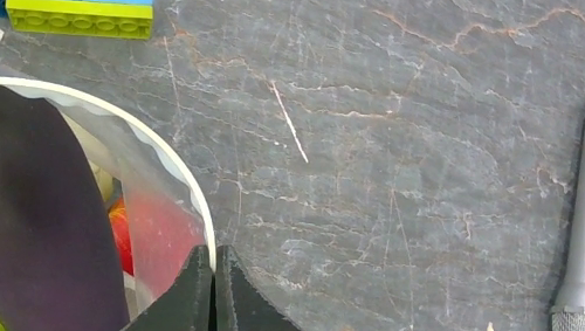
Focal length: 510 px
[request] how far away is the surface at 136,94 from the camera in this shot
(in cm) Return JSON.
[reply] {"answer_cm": 36.0}
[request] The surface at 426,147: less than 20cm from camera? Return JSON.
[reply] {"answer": false}
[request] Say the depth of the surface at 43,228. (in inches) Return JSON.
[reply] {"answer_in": 5.5}
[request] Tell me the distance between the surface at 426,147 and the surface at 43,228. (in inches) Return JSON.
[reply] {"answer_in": 13.8}
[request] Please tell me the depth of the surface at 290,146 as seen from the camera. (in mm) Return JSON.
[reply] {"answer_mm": 395}
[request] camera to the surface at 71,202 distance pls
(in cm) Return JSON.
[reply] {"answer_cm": 14.7}
